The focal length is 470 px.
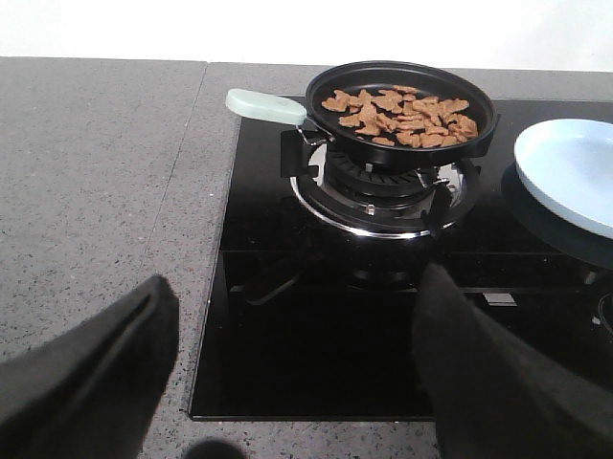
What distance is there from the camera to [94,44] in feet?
2.154

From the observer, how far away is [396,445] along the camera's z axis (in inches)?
10.99

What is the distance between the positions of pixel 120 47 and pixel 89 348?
0.672 m

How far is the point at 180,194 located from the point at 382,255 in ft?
0.655

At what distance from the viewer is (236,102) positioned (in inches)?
13.20

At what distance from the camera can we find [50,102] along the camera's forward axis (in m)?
0.573

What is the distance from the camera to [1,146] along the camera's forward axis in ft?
1.643

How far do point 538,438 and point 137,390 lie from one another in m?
0.070

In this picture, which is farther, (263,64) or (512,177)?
(263,64)

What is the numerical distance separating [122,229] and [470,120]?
32.2cm

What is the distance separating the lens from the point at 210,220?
42.2 centimetres

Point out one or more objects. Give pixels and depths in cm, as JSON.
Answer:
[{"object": "plate", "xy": [570, 171], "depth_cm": 47.3}, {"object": "speckled grey worktop", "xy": [96, 191], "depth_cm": 44.9}, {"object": "black frying pan", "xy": [400, 113], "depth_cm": 43.5}]

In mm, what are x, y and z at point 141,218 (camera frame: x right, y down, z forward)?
(-149, 9, 422)

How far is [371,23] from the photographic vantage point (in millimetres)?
644

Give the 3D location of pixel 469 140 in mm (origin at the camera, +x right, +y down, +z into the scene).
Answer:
(127, -53, 368)

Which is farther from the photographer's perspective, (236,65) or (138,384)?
(236,65)

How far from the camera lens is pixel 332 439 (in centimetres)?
28.1

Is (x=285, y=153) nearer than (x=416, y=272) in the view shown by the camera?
No
